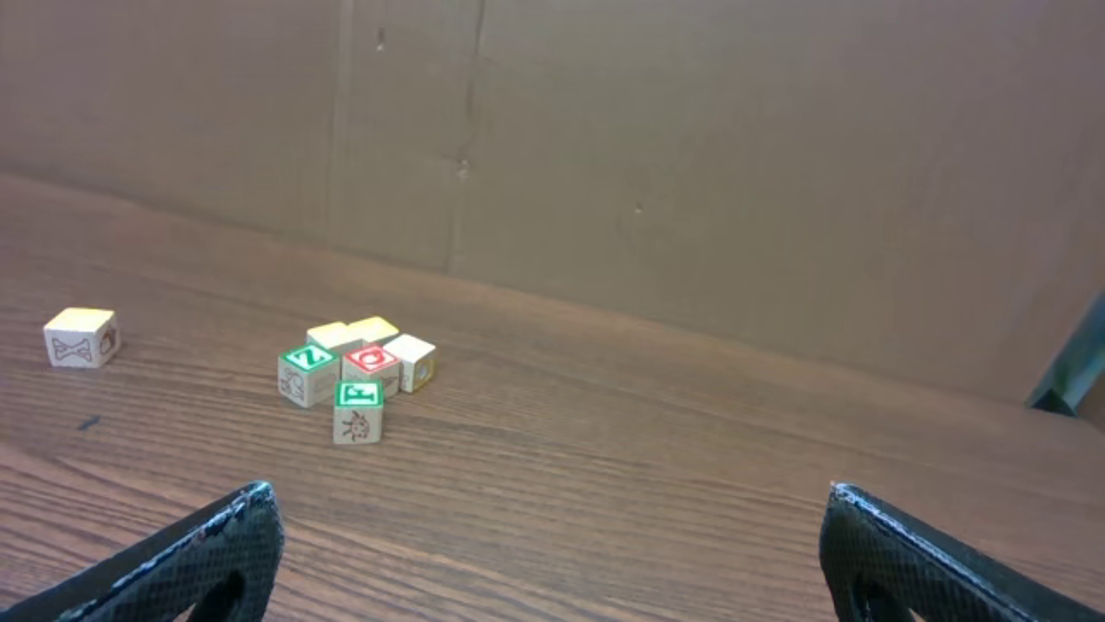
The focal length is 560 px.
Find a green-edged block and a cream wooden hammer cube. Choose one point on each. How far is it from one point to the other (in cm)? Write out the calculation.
Green-edged block: pixel (358, 394), depth ≈ 36.7 cm
Cream wooden hammer cube: pixel (82, 330), depth ≈ 37.4 cm
Gap in the image plane ≈ 19.4 cm
Depth gap = 37.4 - 36.7 = 0.7 cm
Total distance = √(gap in the image plane² + depth gap²) = √(19.4² + 0.7²) = 19.4 cm
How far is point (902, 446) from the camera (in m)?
0.49
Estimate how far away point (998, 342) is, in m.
0.59
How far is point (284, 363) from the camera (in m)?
0.39
